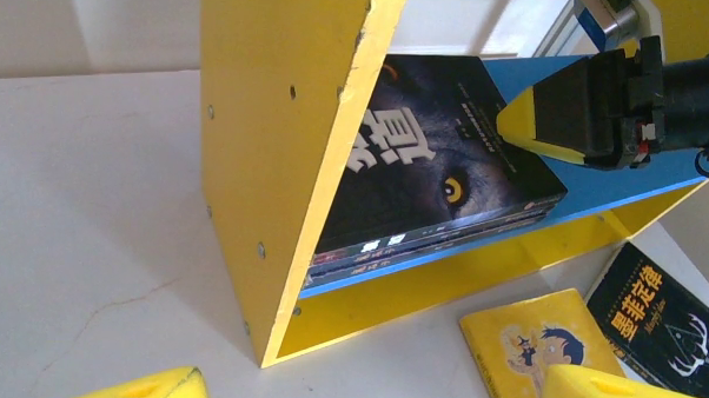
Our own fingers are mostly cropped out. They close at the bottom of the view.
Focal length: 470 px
The forward offset of the yellow book at <527, 336> from the gripper's fingertips along the approach axis is 29.8 cm.
Relative to the end effector, the yellow book at <527, 336> falls on the right.
Distance from the fingertips to the cover at <430, 170>: 23.4 cm.
